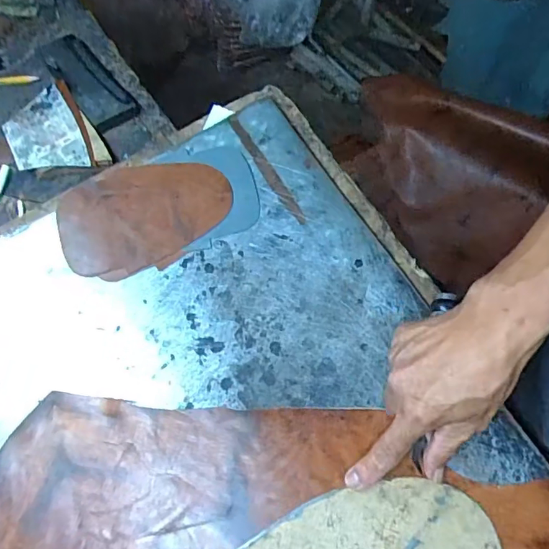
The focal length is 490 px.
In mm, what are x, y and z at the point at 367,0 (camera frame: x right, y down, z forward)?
(313, -921, 1661)

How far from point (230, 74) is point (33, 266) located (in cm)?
142.7

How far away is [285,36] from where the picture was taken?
1534 mm

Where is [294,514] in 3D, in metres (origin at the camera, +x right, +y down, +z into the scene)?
(0.015, 0.184, 0.378)

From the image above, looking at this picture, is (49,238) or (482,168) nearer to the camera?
(49,238)

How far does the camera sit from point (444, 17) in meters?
1.549

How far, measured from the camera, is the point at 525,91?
133.4 cm

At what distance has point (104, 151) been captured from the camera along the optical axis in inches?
20.52

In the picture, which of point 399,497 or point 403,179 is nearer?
point 399,497

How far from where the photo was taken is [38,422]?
1.334 feet

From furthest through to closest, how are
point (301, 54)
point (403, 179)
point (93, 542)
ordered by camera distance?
1. point (301, 54)
2. point (403, 179)
3. point (93, 542)

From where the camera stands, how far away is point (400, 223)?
4.827 ft

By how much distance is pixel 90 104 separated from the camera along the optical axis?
54.8cm

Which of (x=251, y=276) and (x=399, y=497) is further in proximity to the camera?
(x=251, y=276)

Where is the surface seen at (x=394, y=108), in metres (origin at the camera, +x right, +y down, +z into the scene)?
(0.356, -0.490, 1.461)

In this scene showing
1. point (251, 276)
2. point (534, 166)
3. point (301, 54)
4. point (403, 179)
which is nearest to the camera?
point (251, 276)

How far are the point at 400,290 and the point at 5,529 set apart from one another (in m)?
0.371

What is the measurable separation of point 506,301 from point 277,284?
19.4 cm

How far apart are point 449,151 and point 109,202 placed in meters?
1.187

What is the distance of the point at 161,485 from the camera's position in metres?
0.390

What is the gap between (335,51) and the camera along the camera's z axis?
1.686 m

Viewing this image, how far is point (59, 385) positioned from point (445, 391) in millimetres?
311

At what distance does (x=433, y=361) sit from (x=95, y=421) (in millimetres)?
273
